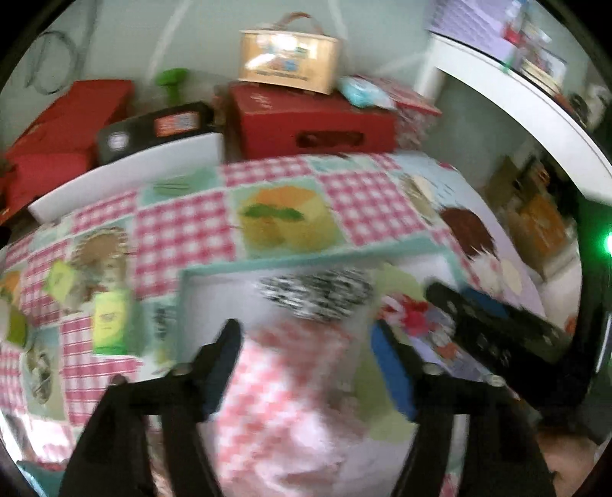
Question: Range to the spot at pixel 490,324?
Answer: Roughly 83 millimeters from the viewpoint.

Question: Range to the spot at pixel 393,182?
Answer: Roughly 331 millimeters from the viewpoint.

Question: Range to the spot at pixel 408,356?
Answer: Roughly 83 millimeters from the viewpoint.

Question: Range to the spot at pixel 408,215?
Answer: Roughly 298 millimeters from the viewpoint.

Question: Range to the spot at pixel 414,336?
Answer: Roughly 192 millimeters from the viewpoint.

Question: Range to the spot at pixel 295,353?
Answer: Roughly 143 millimeters from the viewpoint.

